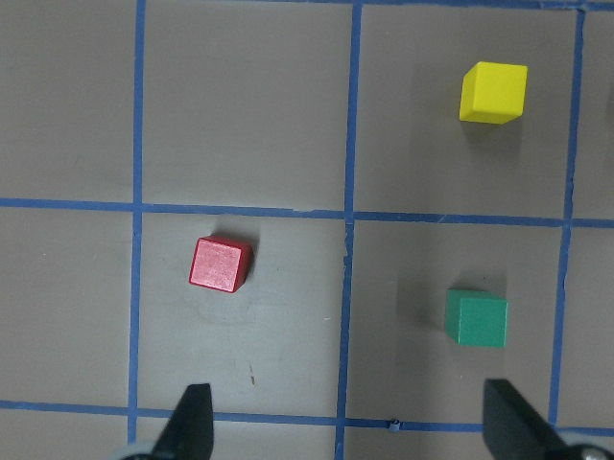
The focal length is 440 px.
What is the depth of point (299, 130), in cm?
49.3
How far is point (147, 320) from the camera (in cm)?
50.8
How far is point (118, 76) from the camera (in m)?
0.493
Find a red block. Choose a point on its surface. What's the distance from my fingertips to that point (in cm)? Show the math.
Where the fingertips would meet: at (344, 391), depth ~ 16.0 cm
Red block: at (221, 263), depth ~ 44.9 cm
Forward = object depth - fingertip depth = 44.9 - 16.0 = 28.9 cm
Right of the fingertips ~ -10.2 cm
Down from the fingertips ~ -2.6 cm
Total distance = sqrt(forward**2 + right**2 + down**2) = sqrt(28.9**2 + (-10.2)**2 + (-2.6)**2) = 30.8 cm
